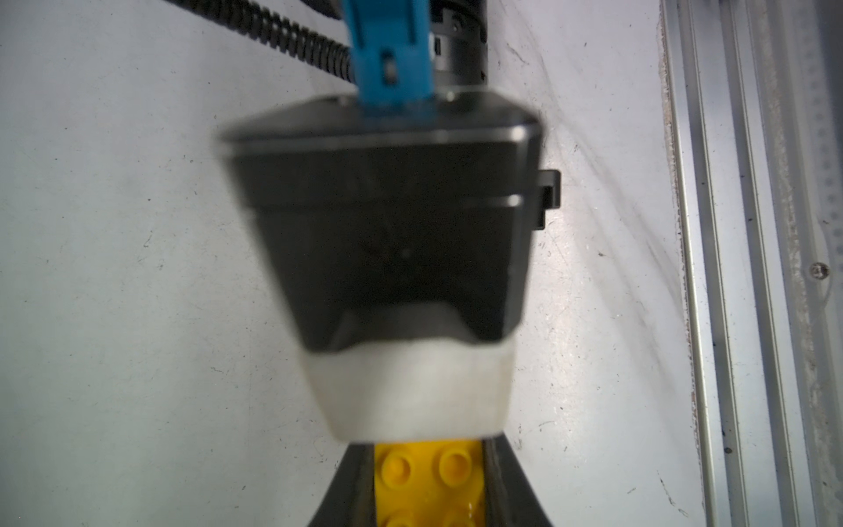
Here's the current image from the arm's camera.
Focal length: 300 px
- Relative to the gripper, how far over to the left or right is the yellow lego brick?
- Left: 0.2 centimeters
